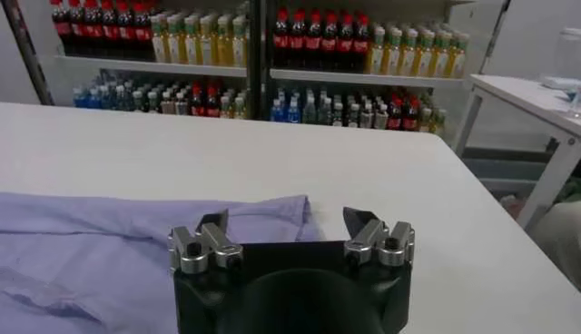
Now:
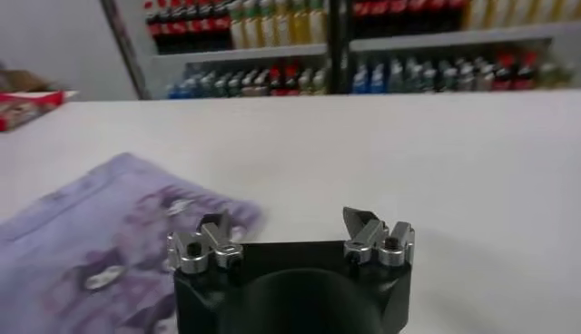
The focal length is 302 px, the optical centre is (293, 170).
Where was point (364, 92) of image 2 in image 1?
[282, 117]
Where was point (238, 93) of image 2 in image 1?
[157, 105]
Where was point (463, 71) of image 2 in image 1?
[365, 106]
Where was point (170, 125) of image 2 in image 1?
[66, 134]
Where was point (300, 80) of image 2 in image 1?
[222, 99]
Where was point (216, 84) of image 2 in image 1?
[133, 94]
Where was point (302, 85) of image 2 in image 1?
[223, 104]
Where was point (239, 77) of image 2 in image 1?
[158, 90]
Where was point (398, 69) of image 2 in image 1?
[312, 99]
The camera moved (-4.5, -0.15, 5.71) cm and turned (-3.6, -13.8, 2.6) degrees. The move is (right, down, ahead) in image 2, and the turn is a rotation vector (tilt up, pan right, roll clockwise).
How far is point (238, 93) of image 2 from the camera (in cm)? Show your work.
In image 1: (157, 105)
Lens distortion: small
With the camera's turn undone = (157, 105) rotated by (3.6, 13.8, -2.6) degrees = (233, 95)
Disparity in x = 233 − 238 = -5 px, too small to triangulate
Depth by eye ≈ 151.4 cm
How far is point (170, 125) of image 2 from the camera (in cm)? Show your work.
In image 1: (66, 134)
Lens distortion: small
With the camera's turn undone = (66, 134) rotated by (3.6, 13.8, -2.6) degrees = (161, 128)
Disparity in x = 161 − 170 = -9 px, too small to triangulate
Depth by eye ≈ 58.2 cm
